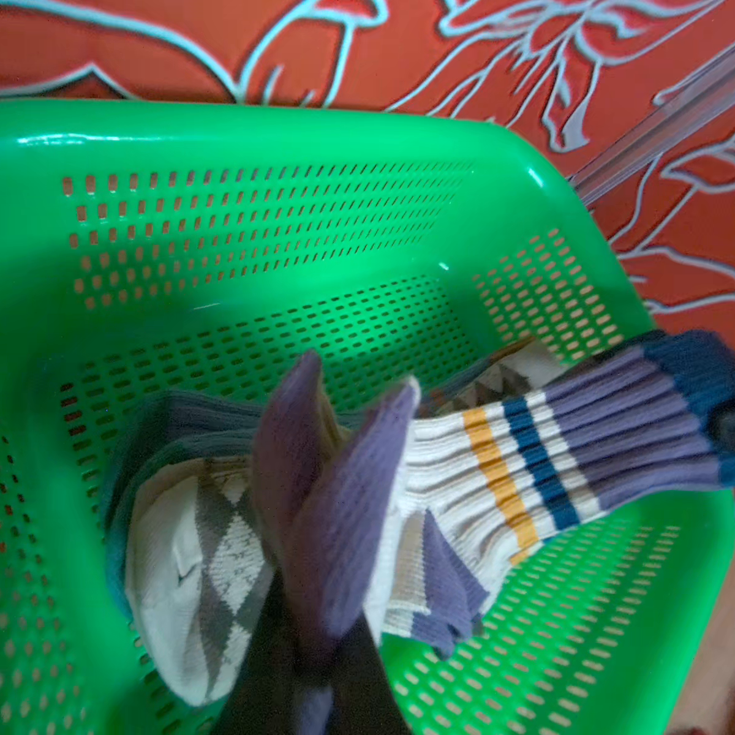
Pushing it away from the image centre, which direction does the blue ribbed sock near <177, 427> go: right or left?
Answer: Left.
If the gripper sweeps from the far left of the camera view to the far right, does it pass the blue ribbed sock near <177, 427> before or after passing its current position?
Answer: Before.
